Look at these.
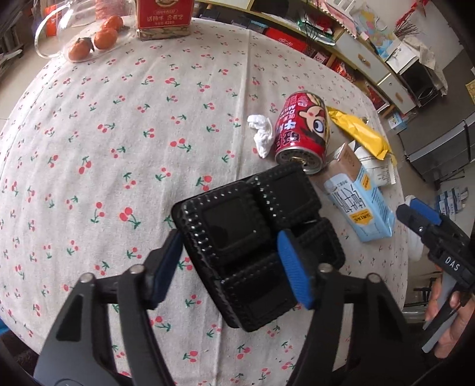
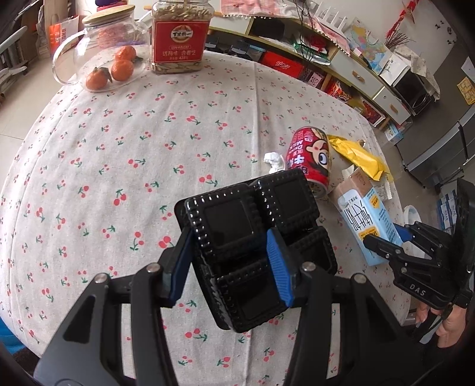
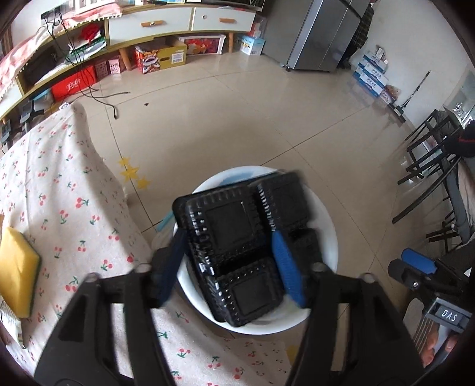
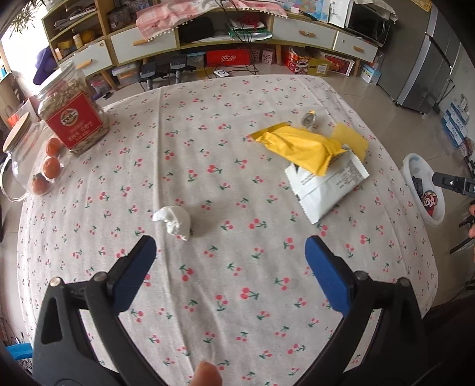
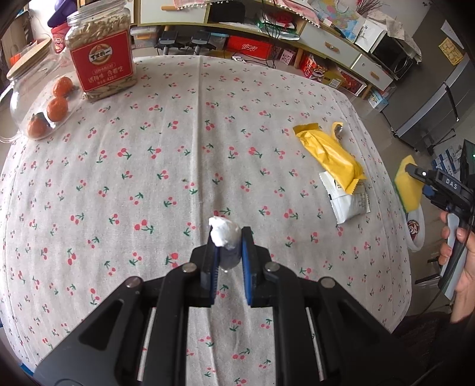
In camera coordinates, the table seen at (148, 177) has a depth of 17.5 centimetres.
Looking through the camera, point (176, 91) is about 23.2 centimetres away.
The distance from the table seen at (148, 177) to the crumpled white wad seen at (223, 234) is 11.3 centimetres.
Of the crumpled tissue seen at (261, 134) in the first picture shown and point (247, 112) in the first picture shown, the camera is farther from point (247, 112) in the first picture shown.
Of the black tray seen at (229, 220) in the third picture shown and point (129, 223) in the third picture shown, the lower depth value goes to the black tray seen at (229, 220) in the third picture shown.
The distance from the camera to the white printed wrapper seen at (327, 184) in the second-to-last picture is 18.4 centimetres.
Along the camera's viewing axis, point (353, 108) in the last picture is 36.7 centimetres out.
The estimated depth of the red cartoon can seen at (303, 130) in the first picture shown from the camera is 15.3 centimetres.
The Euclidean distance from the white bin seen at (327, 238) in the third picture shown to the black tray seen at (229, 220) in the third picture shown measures 15.3 centimetres.
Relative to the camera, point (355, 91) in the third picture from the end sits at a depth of 146.2 centimetres.
